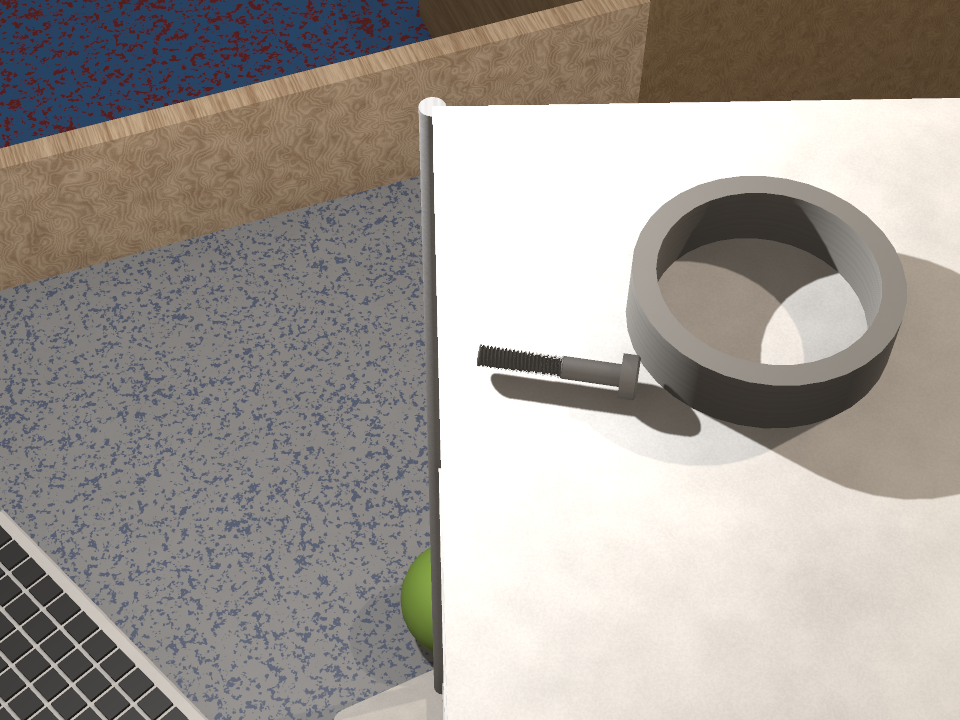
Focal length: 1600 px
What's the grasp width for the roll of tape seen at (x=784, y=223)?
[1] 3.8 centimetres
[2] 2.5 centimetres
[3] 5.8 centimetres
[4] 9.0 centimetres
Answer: 4
